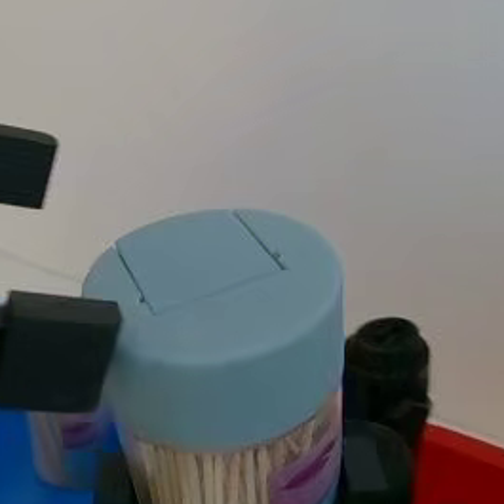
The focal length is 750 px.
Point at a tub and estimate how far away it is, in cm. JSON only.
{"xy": [225, 413], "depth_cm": 12.3}
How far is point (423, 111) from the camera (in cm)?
44.1
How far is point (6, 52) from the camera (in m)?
0.61
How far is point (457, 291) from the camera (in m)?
0.48
